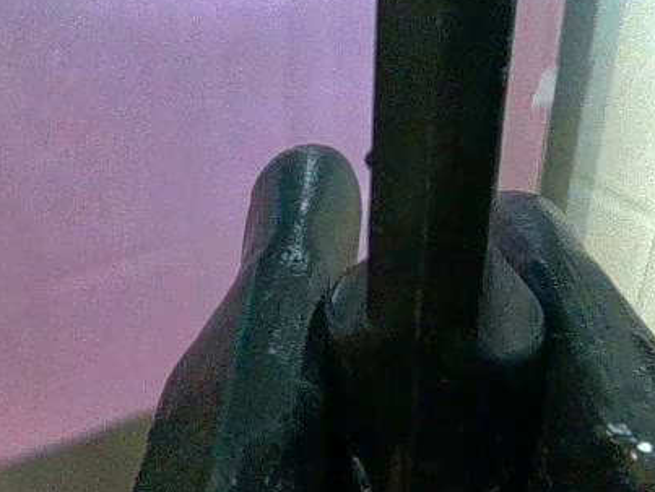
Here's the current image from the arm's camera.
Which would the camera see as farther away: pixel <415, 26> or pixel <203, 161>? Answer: Pixel <203, 161>.
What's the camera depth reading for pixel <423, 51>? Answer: 5.3 cm.
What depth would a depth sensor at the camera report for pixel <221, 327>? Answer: 6.6 cm.
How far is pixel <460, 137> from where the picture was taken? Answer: 5.4 cm.
